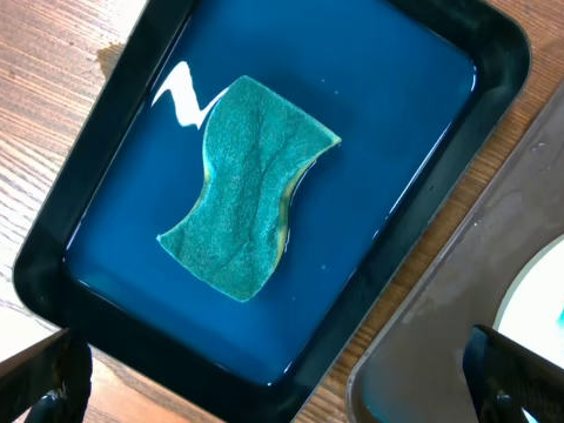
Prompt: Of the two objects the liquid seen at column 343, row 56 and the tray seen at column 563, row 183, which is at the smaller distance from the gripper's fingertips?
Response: liquid

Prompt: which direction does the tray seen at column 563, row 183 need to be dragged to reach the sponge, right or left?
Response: left

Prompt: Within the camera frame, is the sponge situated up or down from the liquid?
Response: down

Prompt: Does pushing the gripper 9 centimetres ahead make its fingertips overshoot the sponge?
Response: Nope

